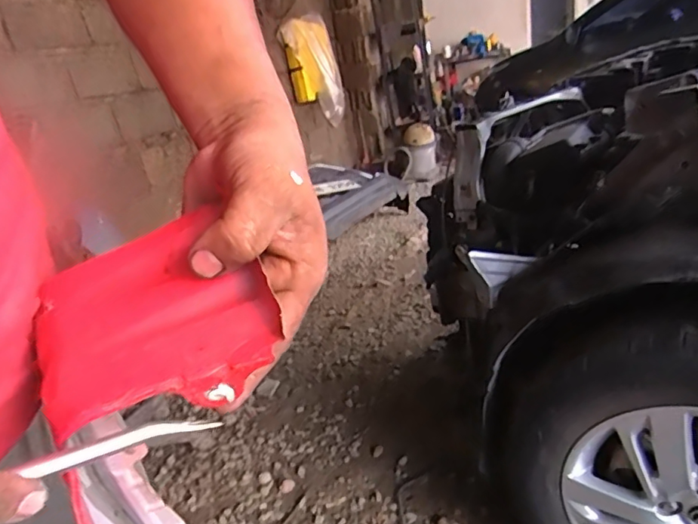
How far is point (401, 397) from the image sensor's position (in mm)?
1536

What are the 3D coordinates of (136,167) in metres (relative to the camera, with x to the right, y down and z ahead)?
(-0.944, -0.416, 2.507)

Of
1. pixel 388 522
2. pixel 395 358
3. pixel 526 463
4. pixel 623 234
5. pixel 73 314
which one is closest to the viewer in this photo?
pixel 73 314

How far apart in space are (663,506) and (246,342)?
850 mm

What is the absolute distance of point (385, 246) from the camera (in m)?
2.90

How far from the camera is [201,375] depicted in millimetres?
262

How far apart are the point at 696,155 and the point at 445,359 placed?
83.7cm

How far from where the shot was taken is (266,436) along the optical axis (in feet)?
5.24

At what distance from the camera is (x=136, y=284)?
0.30 m

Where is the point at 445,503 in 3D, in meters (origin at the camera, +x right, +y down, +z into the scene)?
(0.234, 0.587, 1.238)

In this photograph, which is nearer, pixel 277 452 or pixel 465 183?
pixel 465 183

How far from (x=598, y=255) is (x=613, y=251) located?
23mm

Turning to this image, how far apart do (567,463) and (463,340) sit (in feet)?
1.73

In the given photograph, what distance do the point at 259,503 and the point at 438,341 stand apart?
2.891ft

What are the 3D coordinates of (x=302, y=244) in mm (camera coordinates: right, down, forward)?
(-25, -9, 300)

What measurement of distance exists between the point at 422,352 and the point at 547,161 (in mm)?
1001

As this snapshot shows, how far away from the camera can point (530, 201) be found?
3.757ft

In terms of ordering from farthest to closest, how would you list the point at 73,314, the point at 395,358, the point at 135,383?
the point at 395,358, the point at 73,314, the point at 135,383

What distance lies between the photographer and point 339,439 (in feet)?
4.99

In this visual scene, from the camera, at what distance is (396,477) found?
4.422 feet

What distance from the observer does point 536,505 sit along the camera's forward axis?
91.1cm

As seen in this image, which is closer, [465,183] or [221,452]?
[465,183]

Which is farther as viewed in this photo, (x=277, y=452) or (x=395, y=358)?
(x=395, y=358)
